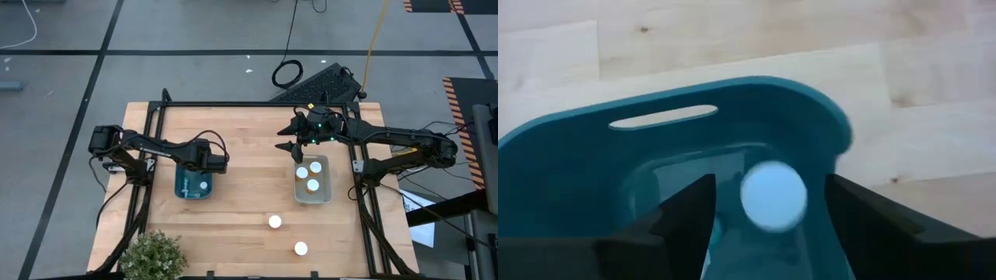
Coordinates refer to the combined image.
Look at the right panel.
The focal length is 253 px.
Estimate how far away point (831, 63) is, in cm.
16.8
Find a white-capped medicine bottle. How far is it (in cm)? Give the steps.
Location: (772, 193)
Opposite edges: (773, 161), (773, 232)
Apparent size = 232 - 161 = 71 px
Real size ~ 2.8 cm
Distance from the camera = focal length * real size / apparent size = 253 * 2.8 / 71 = 10.0 cm
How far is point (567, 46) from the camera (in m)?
0.178
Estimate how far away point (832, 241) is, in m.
0.130
